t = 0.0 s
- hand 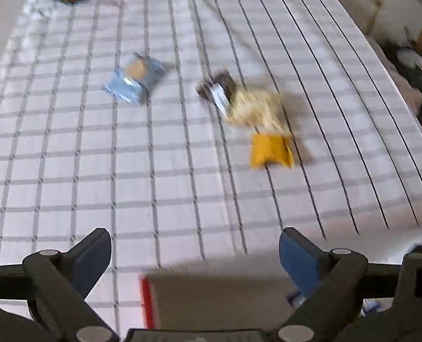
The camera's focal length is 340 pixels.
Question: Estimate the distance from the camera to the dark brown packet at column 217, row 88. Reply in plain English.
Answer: The photo places the dark brown packet at column 217, row 88 at a depth of 45 cm.

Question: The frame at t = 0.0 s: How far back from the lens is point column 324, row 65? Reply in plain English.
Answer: Point column 324, row 65 appears at a camera distance of 54 cm.

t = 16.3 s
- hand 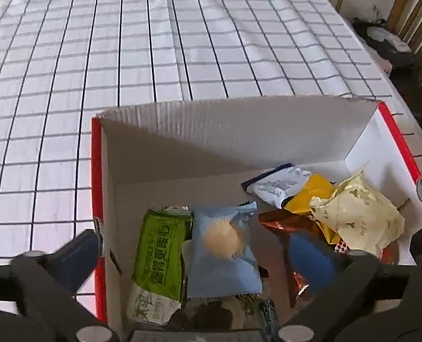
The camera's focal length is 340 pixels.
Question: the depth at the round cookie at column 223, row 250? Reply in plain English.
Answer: The round cookie at column 223, row 250 is at a depth of 28 cm.

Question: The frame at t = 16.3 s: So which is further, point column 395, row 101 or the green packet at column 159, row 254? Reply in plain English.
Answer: Of point column 395, row 101 and the green packet at column 159, row 254, the one with the larger depth is point column 395, row 101.

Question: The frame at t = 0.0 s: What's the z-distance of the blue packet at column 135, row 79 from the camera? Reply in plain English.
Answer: The distance between the lens and the blue packet at column 135, row 79 is 47 cm.

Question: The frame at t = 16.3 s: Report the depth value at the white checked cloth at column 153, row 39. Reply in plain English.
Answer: Measured from the camera, the white checked cloth at column 153, row 39 is 50 cm away.

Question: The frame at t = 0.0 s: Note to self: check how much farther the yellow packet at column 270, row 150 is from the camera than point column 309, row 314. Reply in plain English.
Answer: The depth offset of the yellow packet at column 270, row 150 relative to point column 309, row 314 is 35 cm.

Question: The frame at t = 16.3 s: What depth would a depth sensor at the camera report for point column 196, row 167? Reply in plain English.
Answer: Seen from the camera, point column 196, row 167 lies at a depth of 36 cm.

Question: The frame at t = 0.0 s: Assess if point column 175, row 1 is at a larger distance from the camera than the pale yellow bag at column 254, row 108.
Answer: yes

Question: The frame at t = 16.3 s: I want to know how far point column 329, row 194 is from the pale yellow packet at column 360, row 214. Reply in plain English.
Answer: A straight line from point column 329, row 194 to the pale yellow packet at column 360, row 214 would be 4 cm long.

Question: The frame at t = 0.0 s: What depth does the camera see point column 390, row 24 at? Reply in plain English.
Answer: The photo places point column 390, row 24 at a depth of 96 cm.

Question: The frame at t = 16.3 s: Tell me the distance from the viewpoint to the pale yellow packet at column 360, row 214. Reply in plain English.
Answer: The distance from the camera to the pale yellow packet at column 360, row 214 is 23 cm.

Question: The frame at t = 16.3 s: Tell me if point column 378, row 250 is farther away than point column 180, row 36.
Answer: no

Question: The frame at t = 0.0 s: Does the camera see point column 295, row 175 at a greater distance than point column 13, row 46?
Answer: no

